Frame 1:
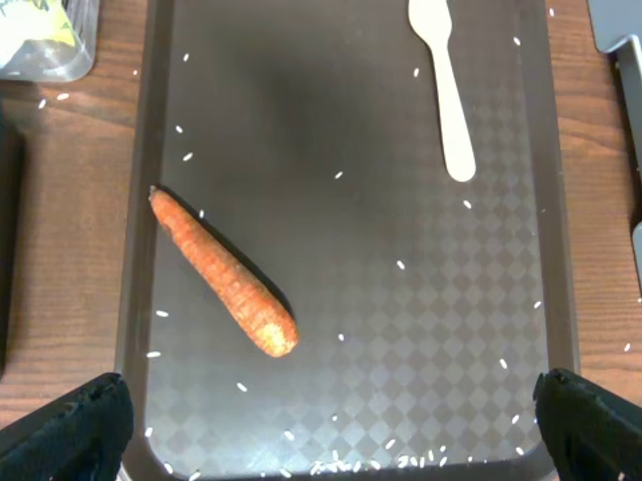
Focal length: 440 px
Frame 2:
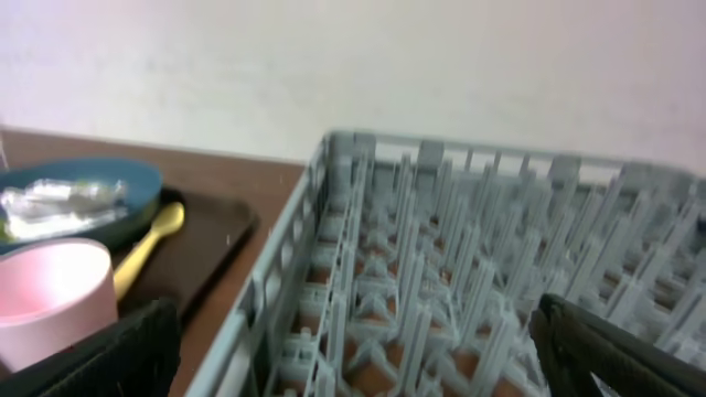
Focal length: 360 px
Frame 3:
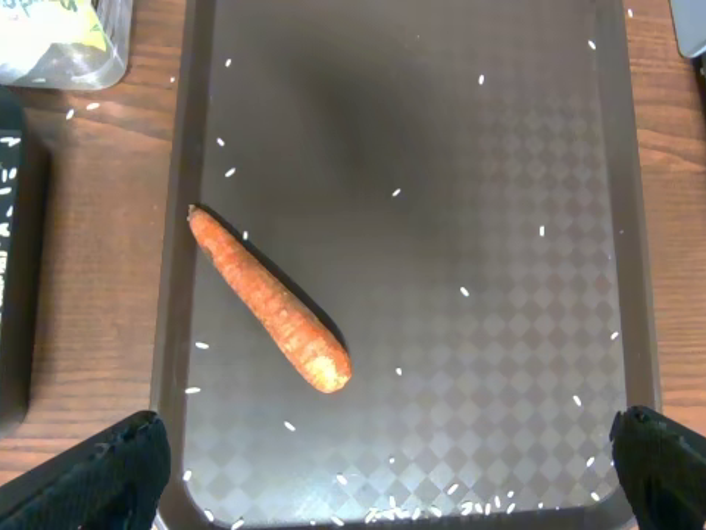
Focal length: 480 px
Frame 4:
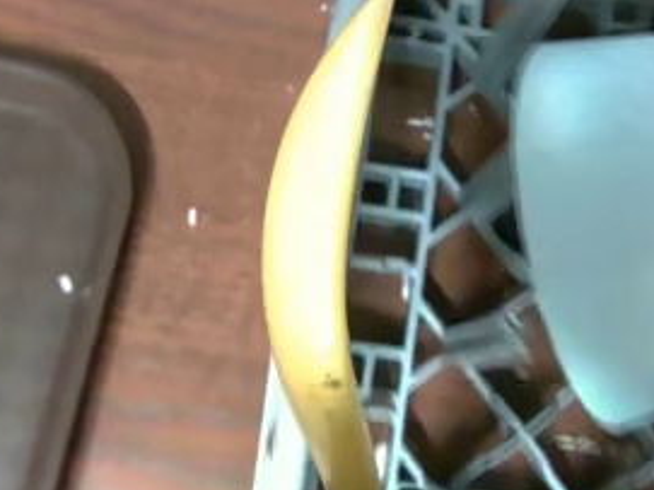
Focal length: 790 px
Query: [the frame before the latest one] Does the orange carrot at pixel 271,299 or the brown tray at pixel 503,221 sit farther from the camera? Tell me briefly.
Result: That's the brown tray.
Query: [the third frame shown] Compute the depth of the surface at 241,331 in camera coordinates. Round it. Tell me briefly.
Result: 28 centimetres.
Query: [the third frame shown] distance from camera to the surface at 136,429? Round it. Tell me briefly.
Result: The surface at 136,429 sits about 9 centimetres away.
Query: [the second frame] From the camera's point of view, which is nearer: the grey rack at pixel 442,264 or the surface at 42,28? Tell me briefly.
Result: The grey rack at pixel 442,264 is in front.
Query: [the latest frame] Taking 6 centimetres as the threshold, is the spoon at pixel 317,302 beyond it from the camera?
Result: Yes
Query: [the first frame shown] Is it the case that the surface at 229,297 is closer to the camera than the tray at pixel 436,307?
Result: Yes
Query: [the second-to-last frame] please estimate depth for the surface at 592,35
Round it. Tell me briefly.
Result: Somewhere near 34 centimetres.
